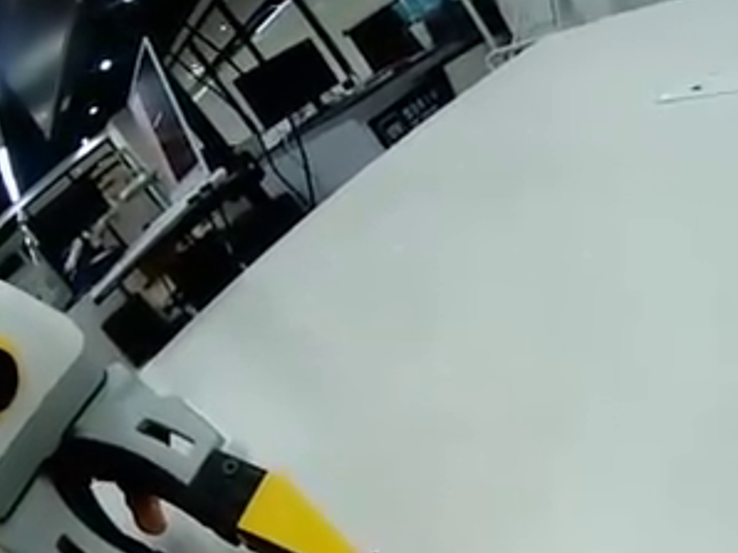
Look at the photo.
Let me know whether point 689,489 is farther from the camera than 0.07m.
[A] No
[B] Yes
Answer: B
Is point 622,63 nearer the camera than point 568,350 is?
[A] Yes
[B] No
Answer: B
depth from camera for point 546,430
[A] 0.48m
[B] 0.11m
[C] 0.17m
[D] 0.29m
Answer: C
Please give distance of point 323,388 from point 632,226.
[A] 0.19m
[B] 0.10m
Answer: A
What is the direct line distance between point 546,430 and point 568,350?
[A] 0.06m
[B] 0.04m
Answer: B
Given 0.1m, is point 55,469 nearer the camera than that?
[A] Yes
[B] No
Answer: B
